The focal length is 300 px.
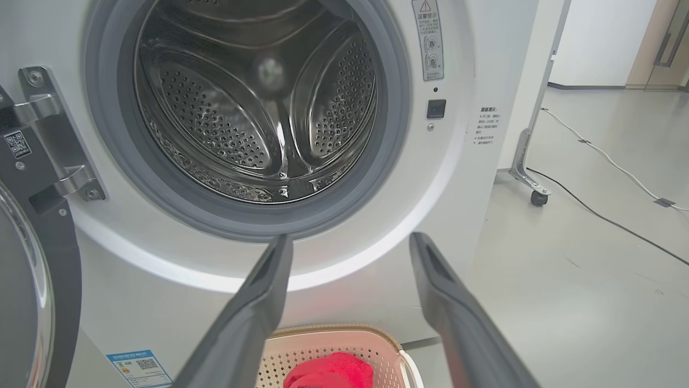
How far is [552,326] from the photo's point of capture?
0.607 metres

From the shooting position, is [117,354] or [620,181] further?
[620,181]

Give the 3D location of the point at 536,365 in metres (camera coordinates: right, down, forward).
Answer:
(0.349, 0.311, 0.533)

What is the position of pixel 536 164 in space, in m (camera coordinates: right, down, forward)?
(0.847, -0.126, 1.298)

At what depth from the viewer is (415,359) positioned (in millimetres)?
545

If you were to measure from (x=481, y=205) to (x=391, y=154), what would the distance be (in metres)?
0.152

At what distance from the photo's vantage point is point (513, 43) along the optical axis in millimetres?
303

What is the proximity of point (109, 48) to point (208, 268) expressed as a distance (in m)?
0.272

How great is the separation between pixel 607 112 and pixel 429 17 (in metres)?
2.529

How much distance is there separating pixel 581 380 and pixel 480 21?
613 millimetres

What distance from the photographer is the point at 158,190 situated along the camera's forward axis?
33.6 centimetres

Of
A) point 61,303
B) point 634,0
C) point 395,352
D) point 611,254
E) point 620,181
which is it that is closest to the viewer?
point 61,303

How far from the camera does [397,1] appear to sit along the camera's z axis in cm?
28.1

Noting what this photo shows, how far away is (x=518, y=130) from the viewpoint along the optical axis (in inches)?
40.62

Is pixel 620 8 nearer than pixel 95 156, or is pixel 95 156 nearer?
pixel 95 156

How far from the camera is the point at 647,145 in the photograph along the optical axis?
150.3 centimetres

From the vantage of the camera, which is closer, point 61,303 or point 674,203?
point 61,303

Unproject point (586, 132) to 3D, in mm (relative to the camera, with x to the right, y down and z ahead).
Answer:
(1405, -355, 1679)

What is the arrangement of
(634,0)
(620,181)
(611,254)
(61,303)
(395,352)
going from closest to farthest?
(61,303), (395,352), (611,254), (620,181), (634,0)

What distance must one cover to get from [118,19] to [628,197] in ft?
4.862

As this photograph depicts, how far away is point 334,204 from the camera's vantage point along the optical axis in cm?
38.5

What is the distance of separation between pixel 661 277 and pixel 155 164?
1110mm

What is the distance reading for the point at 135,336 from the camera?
416 mm
